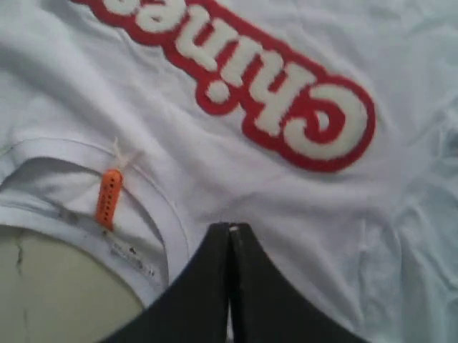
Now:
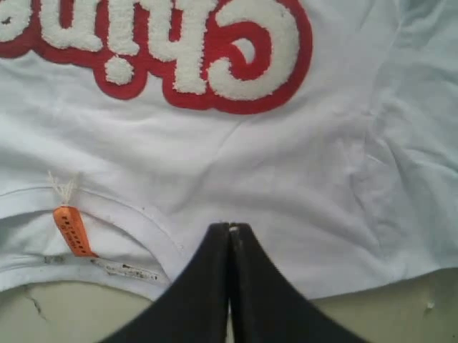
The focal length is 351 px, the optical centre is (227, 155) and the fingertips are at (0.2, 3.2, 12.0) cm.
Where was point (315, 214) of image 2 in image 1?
[321, 273]
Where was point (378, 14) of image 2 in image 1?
[426, 141]
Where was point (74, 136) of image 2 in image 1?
[152, 121]
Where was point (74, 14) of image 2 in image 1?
[208, 40]
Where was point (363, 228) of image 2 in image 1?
[355, 301]
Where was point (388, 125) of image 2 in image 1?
[406, 224]
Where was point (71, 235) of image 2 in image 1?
[105, 198]
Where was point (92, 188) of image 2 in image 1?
[143, 168]
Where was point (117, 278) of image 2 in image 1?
[117, 259]
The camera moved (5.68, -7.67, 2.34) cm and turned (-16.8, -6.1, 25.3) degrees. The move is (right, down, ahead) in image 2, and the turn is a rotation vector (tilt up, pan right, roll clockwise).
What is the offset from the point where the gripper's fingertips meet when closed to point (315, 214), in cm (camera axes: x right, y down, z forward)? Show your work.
Same point in image 1: (321, 273)
Lens distortion: small
Corrected for the turn = (321, 273) rotated by (16.8, 6.1, -25.3) degrees = (377, 112)
Disparity in y = 112 − 214 = -102 px
Pixels from centre = 112 − 155 = -43 px
Depth = (focal length × move down − pixels from centre × move ahead) / disparity = (351 × (-7.67) − (-43) × 2.34) / (-102) = (-2692.17 − (-100.62)) / (-102) = -2591.55 / (-102) = 25.4 cm
Right of the camera = (x − centre x) × depth / focal length = (315 − 227) × 25.4 / 351 = 6.4 cm
Down from the camera = (y − centre y) × depth / focal length = (214 − 155) × 25.4 / 351 = 4.3 cm
Offset = (right, down, depth) − fingertips = (6.4, 4.3, 25.4) − (0.2, 3.2, 12.0) = (6.2, 1.1, 13.4) cm
Between the fingers? no
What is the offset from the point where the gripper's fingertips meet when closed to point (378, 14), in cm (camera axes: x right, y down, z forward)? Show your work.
Same point in image 1: (426, 141)
Lens distortion: small
Corrected for the turn = (426, 141) rotated by (16.8, 6.1, -25.3) degrees = (446, -79)
Disparity in y = -79 − 14 = -93 px
Pixels from centre = -79 − 155 = -234 px
Depth = (focal length × move down − pixels from centre × move ahead) / disparity = (351 × (-7.67) − (-234) × 2.34) / (-93) = (-2692.17 − (-547.56)) / (-93) = -2144.61 / (-93) = 23.1 cm
Right of the camera ≈ 9.8 cm
Down from the camera ≈ -9.1 cm
Offset = (right, down, depth) − fingertips = (9.8, -9.1, 23.1) − (0.2, 3.2, 12.0) = (9.6, -12.3, 11.1) cm
Between the fingers? no
